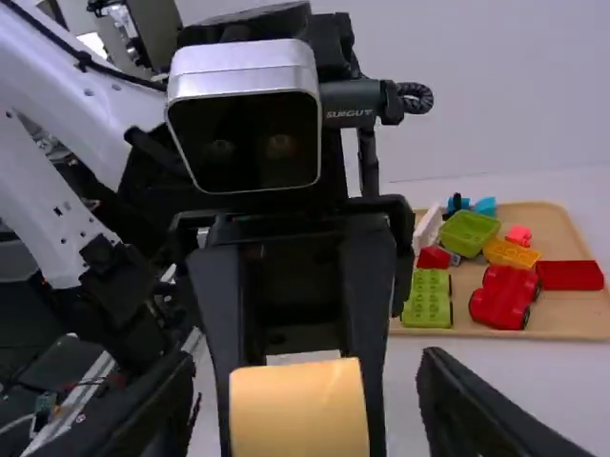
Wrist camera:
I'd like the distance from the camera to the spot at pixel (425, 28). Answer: 61.2 cm
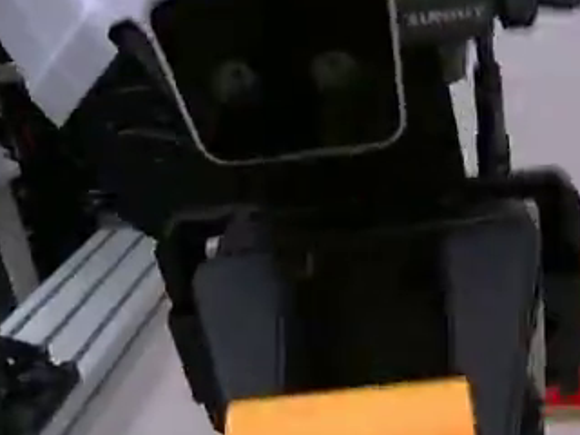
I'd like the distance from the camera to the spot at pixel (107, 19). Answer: 25.9 cm
